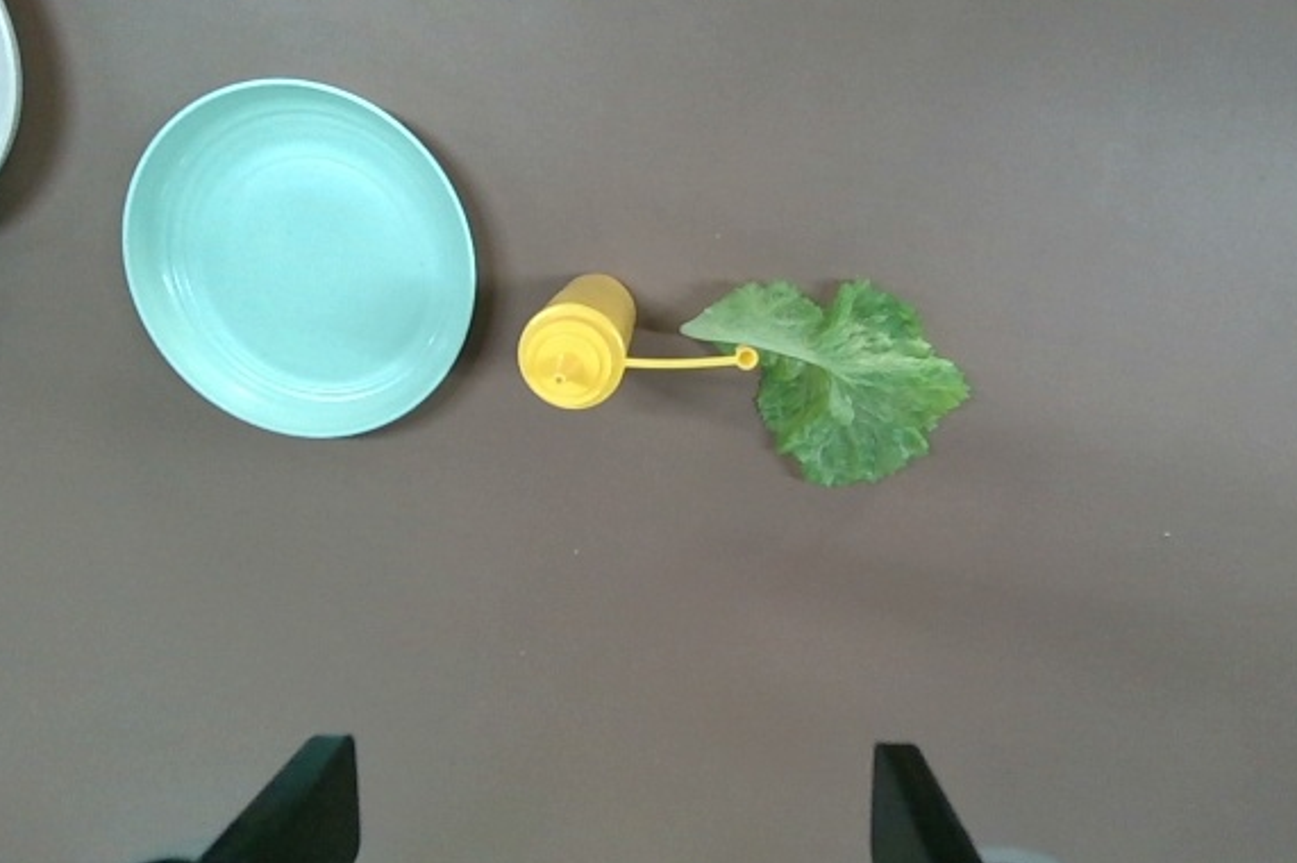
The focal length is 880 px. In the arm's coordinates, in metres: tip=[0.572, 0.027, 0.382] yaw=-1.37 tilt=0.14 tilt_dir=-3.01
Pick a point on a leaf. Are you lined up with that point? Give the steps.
Leaf: pixel (852, 394)
Where the gripper would land: (661, 378)
Error right in the image ≈ 0.113 m
Error up in the image ≈ -0.008 m
Image right, in the arm's axes = (cos(yaw), sin(yaw)) = (cos(-1.37), sin(-1.37)) = (0.199, -0.980)
Image up, in the arm's axes = (-sin(yaw), cos(yaw)) = (0.980, 0.199)
Move = error right · image right + error up · image up = 0.113 · (0.199, -0.980) + (-0.008) · (0.980, 0.199) = (0.015, -0.112) m
New position = tip + move = (0.572, 0.027) + (0.015, -0.112) = (0.587, -0.085) m
Distance to move = √(0.015² + (-0.112)²) = 0.113 m
Lined up (within 0.02 m)? 0.113 ≥ 0.02, so no
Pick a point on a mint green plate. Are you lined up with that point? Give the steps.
Mint green plate: pixel (298, 244)
Where the gripper would land: (661, 378)
Error right in the image ≈ -0.210 m
Error up in the image ≈ 0.082 m
Image right, in the arm's axes = (cos(yaw), sin(yaw)) = (cos(-1.37), sin(-1.37)) = (0.199, -0.980)
Image up, in the arm's axes = (-sin(yaw), cos(yaw)) = (0.980, 0.199)
Move = error right · image right + error up · image up = -0.210 · (0.199, -0.980) + 0.082 · (0.980, 0.199) = (0.039, 0.222) m
New position = tip + move = (0.572, 0.027) + (0.039, 0.222) = (0.611, 0.249) m
Distance to move = √(0.039² + 0.222²) = 0.225 m
Lined up (within 0.02 m)? 0.225 ≥ 0.02, so no
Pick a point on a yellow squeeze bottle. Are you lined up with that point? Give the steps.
Yellow squeeze bottle: pixel (575, 359)
Where the gripper would land: (661, 378)
Error right in the image ≈ -0.033 m
Error up in the image ≈ 0.036 m
Image right, in the arm's axes = (cos(yaw), sin(yaw)) = (cos(-1.37), sin(-1.37)) = (0.199, -0.980)
Image up, in the arm's axes = (-sin(yaw), cos(yaw)) = (0.980, 0.199)
Move = error right · image right + error up · image up = -0.033 · (0.199, -0.980) + 0.036 · (0.980, 0.199) = (0.029, 0.040) m
New position = tip + move = (0.572, 0.027) + (0.029, 0.040) = (0.601, 0.067) m
Distance to move = √(0.029² + 0.040²) = 0.049 m
Lined up (within 0.02 m)? 0.049 ≥ 0.02, so no
